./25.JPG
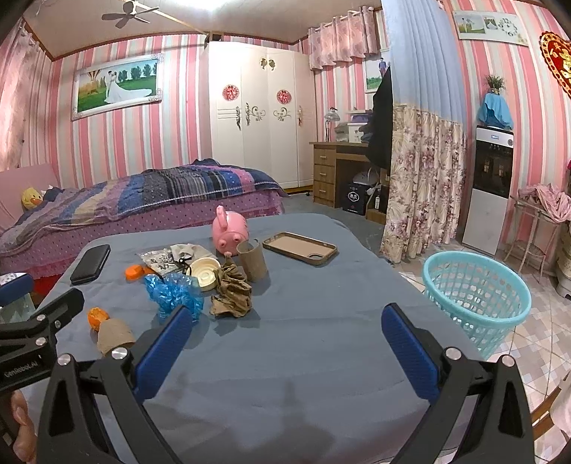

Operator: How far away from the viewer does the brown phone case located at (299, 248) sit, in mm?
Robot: about 469 millimetres
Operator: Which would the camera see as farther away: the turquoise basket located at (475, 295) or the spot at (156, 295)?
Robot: the turquoise basket located at (475, 295)
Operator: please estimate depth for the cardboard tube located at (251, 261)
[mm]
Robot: about 358 millimetres
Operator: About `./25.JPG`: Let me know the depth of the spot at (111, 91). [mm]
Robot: about 1952 millimetres
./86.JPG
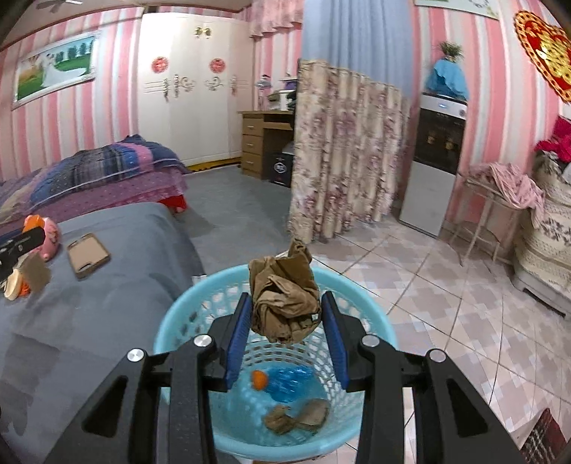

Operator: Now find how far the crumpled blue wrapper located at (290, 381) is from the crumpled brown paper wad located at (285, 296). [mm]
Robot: about 314 millimetres
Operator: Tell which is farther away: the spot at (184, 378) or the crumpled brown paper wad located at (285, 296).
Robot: the crumpled brown paper wad located at (285, 296)
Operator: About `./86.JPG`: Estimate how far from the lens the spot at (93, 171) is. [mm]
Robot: about 918 millimetres
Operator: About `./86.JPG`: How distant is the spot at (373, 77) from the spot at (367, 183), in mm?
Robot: about 648 millimetres
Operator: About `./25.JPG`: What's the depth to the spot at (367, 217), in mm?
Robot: about 2185 millimetres
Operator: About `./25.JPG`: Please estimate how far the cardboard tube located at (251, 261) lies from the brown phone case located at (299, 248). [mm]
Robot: about 139 millimetres
